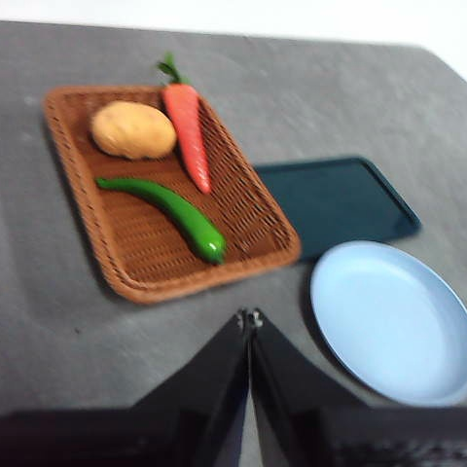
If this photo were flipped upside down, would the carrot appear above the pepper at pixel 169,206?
no
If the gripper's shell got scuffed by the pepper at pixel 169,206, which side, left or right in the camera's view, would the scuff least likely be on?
right
